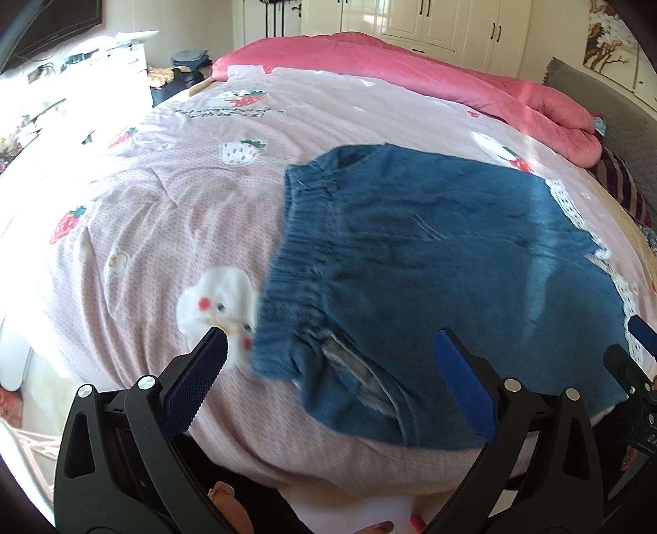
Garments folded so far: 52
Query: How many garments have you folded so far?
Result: I have folded 52 garments so far.
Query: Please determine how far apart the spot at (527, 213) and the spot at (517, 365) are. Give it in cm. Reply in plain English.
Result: The distance is about 21.9 centimetres.
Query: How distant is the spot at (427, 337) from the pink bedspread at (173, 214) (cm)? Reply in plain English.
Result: My estimate is 24.8 centimetres.
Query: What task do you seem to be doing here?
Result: folding clothes
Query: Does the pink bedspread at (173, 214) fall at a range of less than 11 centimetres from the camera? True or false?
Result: False
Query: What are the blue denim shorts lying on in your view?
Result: a pink patterned bedspread
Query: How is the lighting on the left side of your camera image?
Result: It is very bright and washed out on the left side.
